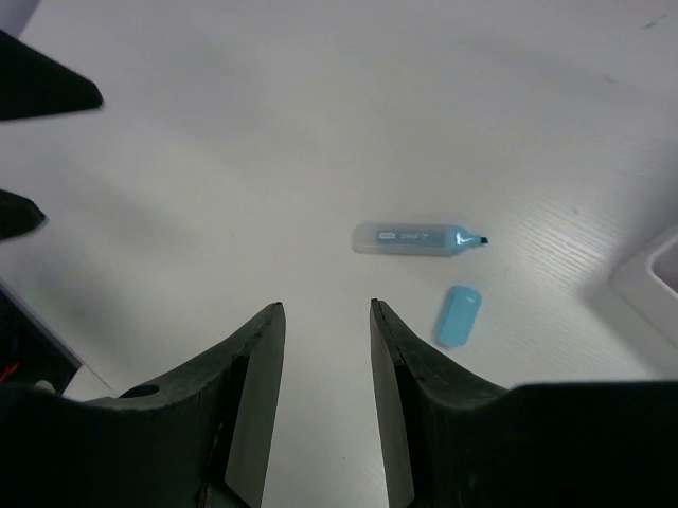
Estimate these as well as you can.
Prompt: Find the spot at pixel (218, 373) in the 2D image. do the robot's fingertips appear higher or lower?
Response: higher

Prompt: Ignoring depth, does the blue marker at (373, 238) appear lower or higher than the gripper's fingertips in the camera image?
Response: higher

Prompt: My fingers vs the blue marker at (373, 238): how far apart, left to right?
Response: 0.033 metres right

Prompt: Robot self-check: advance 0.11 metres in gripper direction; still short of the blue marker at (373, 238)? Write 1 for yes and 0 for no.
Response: 1

